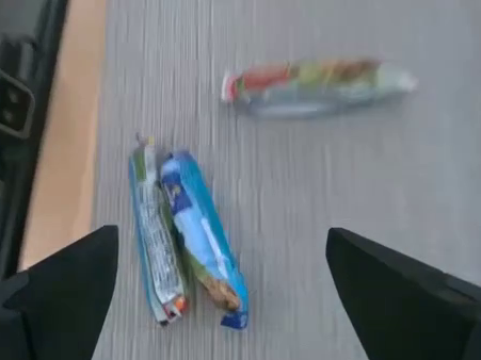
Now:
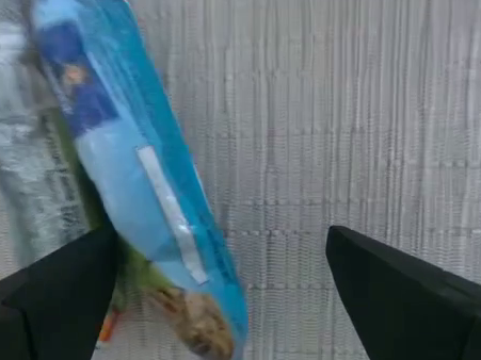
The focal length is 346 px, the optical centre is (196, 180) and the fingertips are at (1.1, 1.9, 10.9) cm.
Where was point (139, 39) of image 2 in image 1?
[201, 176]
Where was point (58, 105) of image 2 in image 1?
[166, 201]
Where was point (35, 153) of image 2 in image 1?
[155, 221]
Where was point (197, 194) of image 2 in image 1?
[225, 240]
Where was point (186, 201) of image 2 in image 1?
[220, 242]
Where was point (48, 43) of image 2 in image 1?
[166, 177]
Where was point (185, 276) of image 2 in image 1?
[218, 274]
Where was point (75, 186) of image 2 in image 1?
[169, 236]
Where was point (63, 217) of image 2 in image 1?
[165, 250]
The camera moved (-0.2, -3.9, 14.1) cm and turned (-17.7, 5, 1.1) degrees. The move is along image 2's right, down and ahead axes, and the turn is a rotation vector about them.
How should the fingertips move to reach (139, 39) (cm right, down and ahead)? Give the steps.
Same point in image 1: (201, 176)
Lens distortion: small
With the camera's turn undone = (201, 176) rotated by (17.7, -5, -1.1) degrees = (169, 65)
Shift in x = 169 - 139 = 30 px
Pixels from centre = 169 - 196 = -27 px
Depth = (focal length × move right - pixels from centre × move ahead) / shift = (346 × (-0.2) - (-27) × 14.1) / 30 = (-69.2 - (-380.7)) / 30 = 311.5 / 30 = 10.4 cm
Right of the camera = (x - centre x) × depth / focal length = (139 - 196) × 10.4 / 346 = -1.7 cm
Down from the camera = (y - centre y) × depth / focal length = (39 - 180) × 10.4 / 346 = -4.2 cm
Offset = (right, down, depth) - fingertips = (-1.7, -4.2, 10.4) - (1.1, 1.9, 10.9) = (-2.8, -6.1, -0.5) cm
Between the fingers? no
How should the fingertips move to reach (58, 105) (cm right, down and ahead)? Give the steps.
Same point in image 1: (166, 201)
Lens distortion: small
With the camera's turn undone = (166, 201) rotated by (17.7, -5, -1.1) degrees = (133, 93)
Shift in x = 133 - 58 = 75 px
Pixels from centre = 133 - 196 = -63 px
Depth = (focal length × move right - pixels from centre × move ahead) / shift = (346 × (-0.2) - (-63) × 14.1) / 75 = (-69.2 - (-888.3)) / 75 = 819.1 / 75 = 10.9 cm
Right of the camera = (x - centre x) × depth / focal length = (58 - 196) × 10.9 / 346 = -4.3 cm
Down from the camera = (y - centre y) × depth / focal length = (105 - 180) × 10.9 / 346 = -2.4 cm
Offset = (right, down, depth) - fingertips = (-4.3, -2.4, 10.9) - (1.1, 1.9, 10.9) = (-5.4, -4.3, 0.0) cm
Between the fingers? no
